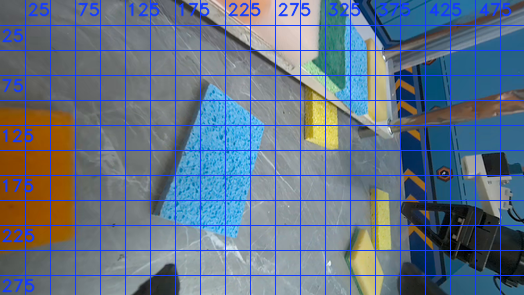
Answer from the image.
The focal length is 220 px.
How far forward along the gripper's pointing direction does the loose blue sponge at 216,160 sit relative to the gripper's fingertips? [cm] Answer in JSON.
{"estimate_cm": 12.6}
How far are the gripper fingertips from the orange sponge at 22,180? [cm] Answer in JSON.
{"estimate_cm": 14.8}
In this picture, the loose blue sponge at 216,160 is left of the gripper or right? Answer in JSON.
{"estimate": "left"}
